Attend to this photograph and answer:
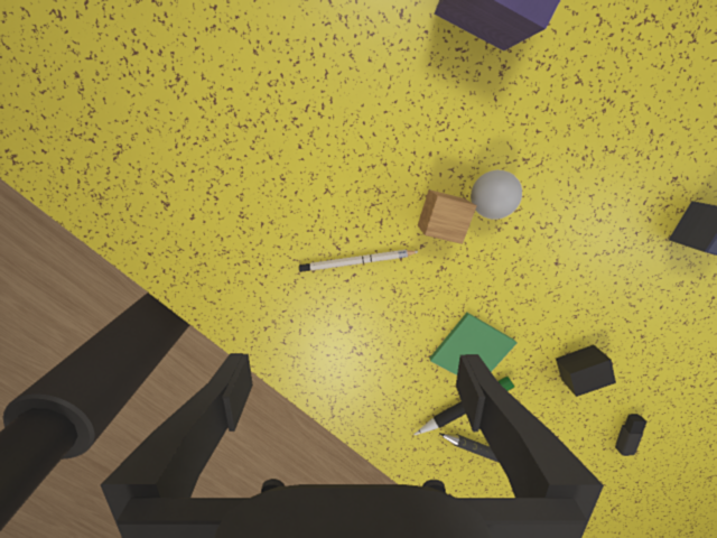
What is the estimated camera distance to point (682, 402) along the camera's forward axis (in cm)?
40.3

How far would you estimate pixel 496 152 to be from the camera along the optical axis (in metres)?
0.29

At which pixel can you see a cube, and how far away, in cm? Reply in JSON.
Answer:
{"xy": [698, 228], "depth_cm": 30.3}

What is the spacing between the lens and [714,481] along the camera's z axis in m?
0.45

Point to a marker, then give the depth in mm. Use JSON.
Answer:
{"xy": [456, 410], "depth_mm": 382}

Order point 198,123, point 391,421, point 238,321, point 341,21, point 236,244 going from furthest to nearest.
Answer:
1. point 391,421
2. point 238,321
3. point 236,244
4. point 198,123
5. point 341,21

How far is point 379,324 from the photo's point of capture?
352 millimetres

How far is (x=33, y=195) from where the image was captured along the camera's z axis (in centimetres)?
29.5

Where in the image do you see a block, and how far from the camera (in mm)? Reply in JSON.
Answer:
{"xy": [446, 216], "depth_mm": 279}

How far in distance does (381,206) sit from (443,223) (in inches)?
2.30

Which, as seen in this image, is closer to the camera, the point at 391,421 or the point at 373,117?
the point at 373,117

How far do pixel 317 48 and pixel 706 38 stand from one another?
0.30 meters

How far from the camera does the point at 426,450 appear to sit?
0.42 meters

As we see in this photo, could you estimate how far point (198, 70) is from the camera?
265 millimetres

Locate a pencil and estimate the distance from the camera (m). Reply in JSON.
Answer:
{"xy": [355, 260], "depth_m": 0.319}

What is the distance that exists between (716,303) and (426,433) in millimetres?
333

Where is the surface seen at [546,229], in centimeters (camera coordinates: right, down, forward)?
(17.4, -3.7, 32.1)

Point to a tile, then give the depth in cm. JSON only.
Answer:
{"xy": [473, 341], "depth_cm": 35.6}

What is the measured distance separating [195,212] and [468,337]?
28.7cm

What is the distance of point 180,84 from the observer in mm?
268

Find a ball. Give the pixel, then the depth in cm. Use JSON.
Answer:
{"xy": [496, 194], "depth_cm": 26.9}

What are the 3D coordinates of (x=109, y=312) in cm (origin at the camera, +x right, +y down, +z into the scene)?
(-93.7, 16.2, 130.1)

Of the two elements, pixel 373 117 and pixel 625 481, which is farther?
pixel 625 481
